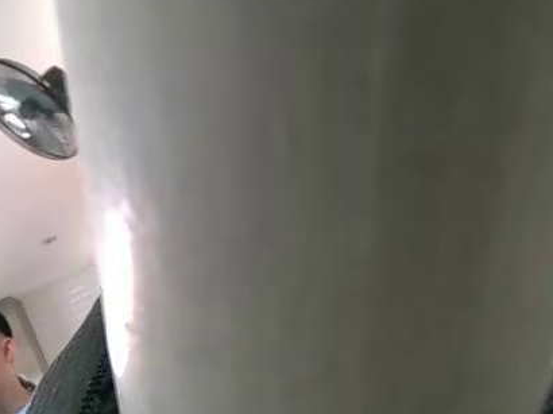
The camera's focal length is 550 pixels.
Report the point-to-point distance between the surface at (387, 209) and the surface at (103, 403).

4.2 cm.

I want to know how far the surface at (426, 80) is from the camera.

4.1 cm.

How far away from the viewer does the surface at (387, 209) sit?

4.5 cm.

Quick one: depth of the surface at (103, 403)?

6.4 cm.

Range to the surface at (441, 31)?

4.1 cm.

